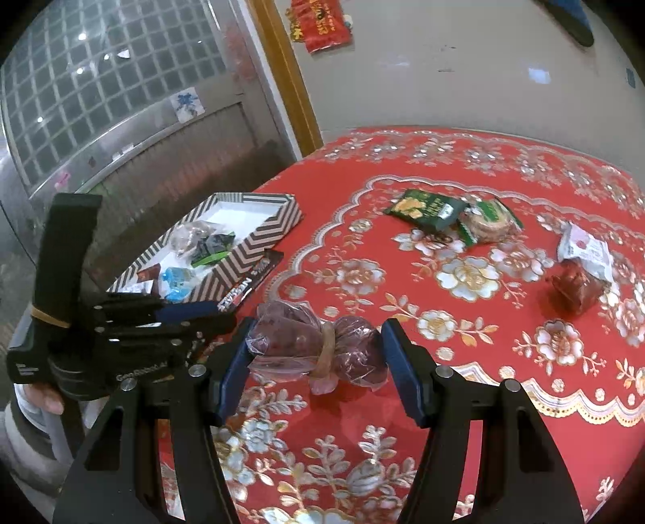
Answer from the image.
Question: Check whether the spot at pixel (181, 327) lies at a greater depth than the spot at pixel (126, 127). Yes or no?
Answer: no

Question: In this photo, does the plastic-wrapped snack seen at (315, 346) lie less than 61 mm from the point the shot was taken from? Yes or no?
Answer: no

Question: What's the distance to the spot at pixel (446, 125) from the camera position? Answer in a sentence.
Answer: The camera sees the spot at pixel (446, 125) at a depth of 527 mm.

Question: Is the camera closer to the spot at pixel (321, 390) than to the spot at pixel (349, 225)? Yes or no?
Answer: yes

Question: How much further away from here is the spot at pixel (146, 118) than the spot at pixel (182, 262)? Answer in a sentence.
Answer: Compared with the spot at pixel (182, 262), the spot at pixel (146, 118) is farther from the lens by 72 mm.

